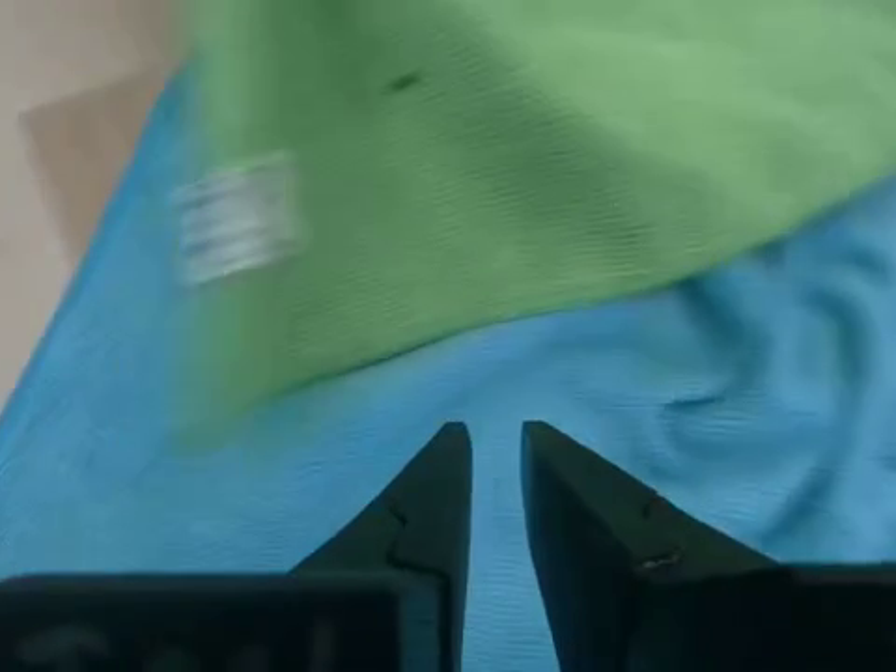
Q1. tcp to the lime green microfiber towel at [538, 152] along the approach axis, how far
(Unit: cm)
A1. Something like 8.8 centimetres.

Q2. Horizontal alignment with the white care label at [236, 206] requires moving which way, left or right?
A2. Left.

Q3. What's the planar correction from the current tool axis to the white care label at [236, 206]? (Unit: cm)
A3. The gripper should go 6.5 centimetres to the left and 3.1 centimetres up.

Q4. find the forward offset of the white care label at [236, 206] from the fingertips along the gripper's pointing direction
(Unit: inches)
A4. I'd say 2.9 inches.

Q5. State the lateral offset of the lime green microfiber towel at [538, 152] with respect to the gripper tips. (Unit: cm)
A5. That's 2.0 centimetres to the right.

